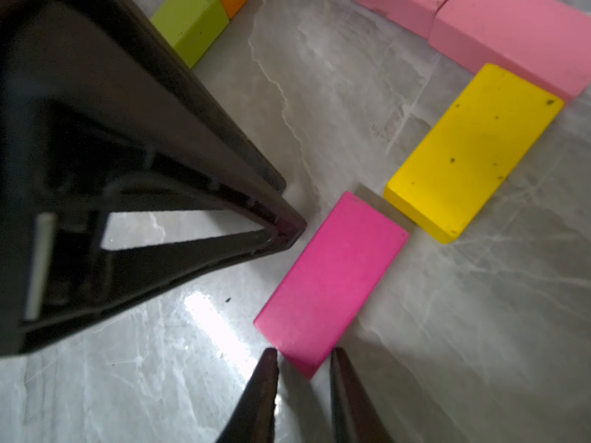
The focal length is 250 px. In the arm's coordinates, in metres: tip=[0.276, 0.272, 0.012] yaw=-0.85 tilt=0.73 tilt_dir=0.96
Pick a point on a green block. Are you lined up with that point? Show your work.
Green block: at (189, 27)
Spot straight below the gripper: (305, 363)
Error right in the image ≈ -0.062 m
Error up in the image ≈ 0.151 m
Image right, in the arm's axes = (cos(yaw), sin(yaw)) = (cos(-0.85), sin(-0.85)) = (0.660, -0.751)
Image up, in the arm's axes = (-sin(yaw), cos(yaw)) = (0.751, 0.660)
Move = error right × image right + error up × image up = -0.062 × (0.660, -0.751) + 0.151 × (0.751, 0.660) = (0.072, 0.146) m
Goal = tip + move = (0.276, 0.272) + (0.072, 0.146) = (0.348, 0.418) m
Distance to move = √(0.072² + 0.146²) = 0.163 m
Lined up (within 0.02 m)? 0.163 ≥ 0.02, so no
